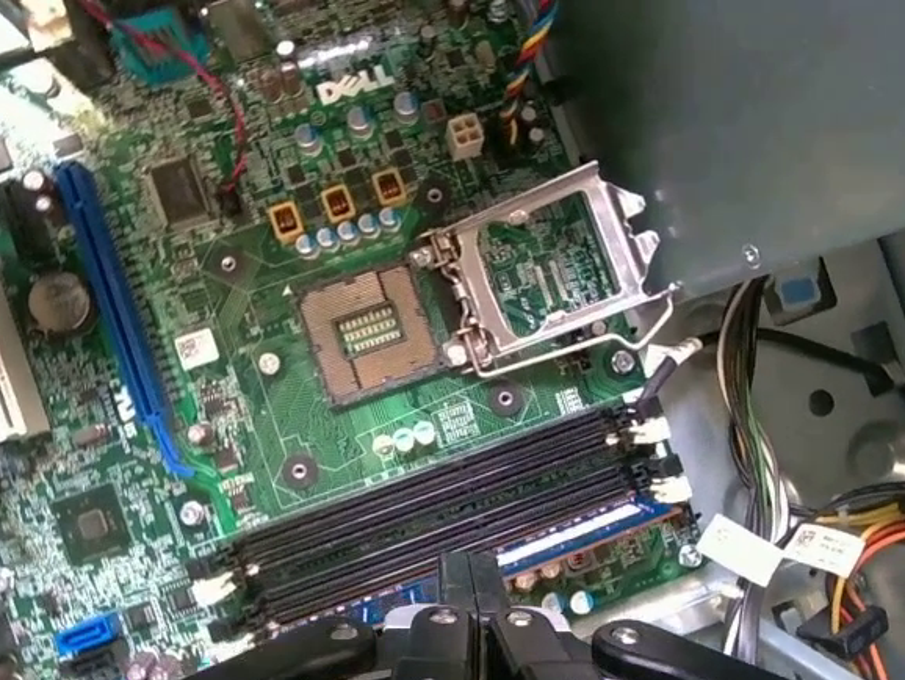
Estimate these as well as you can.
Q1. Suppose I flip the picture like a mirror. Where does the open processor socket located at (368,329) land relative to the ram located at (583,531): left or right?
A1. right

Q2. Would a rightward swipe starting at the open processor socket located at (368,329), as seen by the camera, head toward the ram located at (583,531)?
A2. yes

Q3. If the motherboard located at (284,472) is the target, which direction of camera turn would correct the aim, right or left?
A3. left

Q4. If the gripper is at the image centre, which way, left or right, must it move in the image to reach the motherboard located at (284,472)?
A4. left

